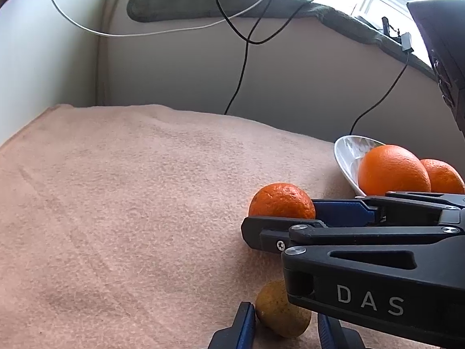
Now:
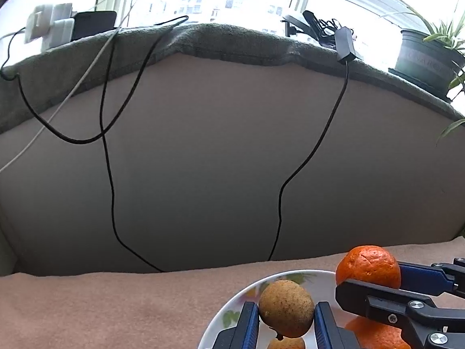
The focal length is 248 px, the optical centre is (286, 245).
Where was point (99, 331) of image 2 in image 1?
[248, 137]
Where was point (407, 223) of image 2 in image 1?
hidden
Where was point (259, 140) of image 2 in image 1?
[347, 86]
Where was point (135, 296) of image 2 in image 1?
[274, 131]
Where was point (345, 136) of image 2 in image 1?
[399, 100]
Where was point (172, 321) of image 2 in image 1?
[302, 147]
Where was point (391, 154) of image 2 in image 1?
[427, 123]
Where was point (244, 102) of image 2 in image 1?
[344, 60]
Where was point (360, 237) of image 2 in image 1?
hidden
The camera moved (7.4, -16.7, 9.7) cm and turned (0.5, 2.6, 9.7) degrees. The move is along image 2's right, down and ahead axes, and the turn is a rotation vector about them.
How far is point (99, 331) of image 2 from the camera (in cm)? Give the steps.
Same point in image 1: (248, 137)
Lens distortion: too large to triangulate
Depth ≈ 14.0 cm
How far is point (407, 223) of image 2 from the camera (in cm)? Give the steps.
Same point in image 1: hidden, so can't triangulate
Depth ≈ 52.5 cm
